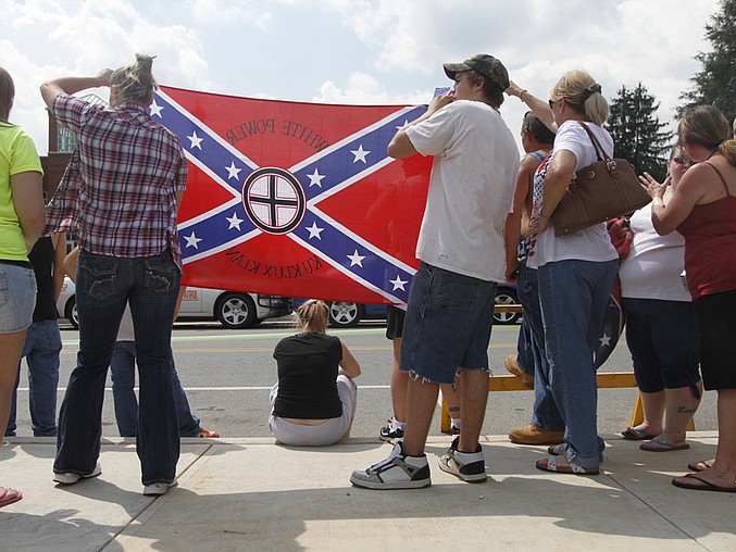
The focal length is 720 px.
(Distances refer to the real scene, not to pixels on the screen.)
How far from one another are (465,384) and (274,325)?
13574 millimetres

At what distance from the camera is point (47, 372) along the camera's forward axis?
195 inches

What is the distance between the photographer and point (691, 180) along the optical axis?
3576mm

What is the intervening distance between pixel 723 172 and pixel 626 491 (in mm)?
1644

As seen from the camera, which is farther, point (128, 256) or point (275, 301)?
point (275, 301)

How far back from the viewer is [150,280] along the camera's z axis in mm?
3340

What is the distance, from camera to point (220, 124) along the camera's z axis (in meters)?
4.69

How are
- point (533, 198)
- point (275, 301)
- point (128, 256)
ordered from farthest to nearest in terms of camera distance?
1. point (275, 301)
2. point (533, 198)
3. point (128, 256)

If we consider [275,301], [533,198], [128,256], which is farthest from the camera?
[275,301]

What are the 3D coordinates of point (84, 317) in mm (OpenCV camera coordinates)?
(-1343, 198, 3354)

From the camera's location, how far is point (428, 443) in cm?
459

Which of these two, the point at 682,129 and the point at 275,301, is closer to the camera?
the point at 682,129

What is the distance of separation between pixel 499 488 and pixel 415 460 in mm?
447

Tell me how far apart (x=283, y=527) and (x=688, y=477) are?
2.04 meters

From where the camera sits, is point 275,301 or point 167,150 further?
point 275,301

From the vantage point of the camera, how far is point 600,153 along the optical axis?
151 inches

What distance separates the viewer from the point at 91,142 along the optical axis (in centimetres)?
329

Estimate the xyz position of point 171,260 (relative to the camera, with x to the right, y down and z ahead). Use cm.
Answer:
(-95, -8, 342)

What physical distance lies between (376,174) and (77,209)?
2.00 m

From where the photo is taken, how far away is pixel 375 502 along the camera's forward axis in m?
3.36

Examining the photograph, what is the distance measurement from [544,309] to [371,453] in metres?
1.39

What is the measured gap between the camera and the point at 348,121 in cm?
478

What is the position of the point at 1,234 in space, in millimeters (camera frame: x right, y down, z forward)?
(-1581, -181, 3048)
